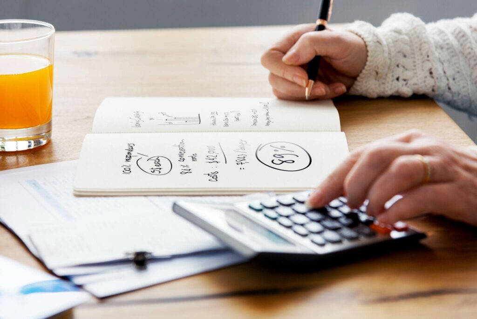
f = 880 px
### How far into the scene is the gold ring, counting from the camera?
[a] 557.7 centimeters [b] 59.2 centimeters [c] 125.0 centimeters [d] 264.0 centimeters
b

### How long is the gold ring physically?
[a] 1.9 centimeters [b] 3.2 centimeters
a

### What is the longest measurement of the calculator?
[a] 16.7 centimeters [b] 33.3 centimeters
a

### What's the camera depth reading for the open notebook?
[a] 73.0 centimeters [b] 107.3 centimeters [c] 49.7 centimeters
a

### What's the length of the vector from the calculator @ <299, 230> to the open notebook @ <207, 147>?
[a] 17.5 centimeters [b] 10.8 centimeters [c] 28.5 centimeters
a

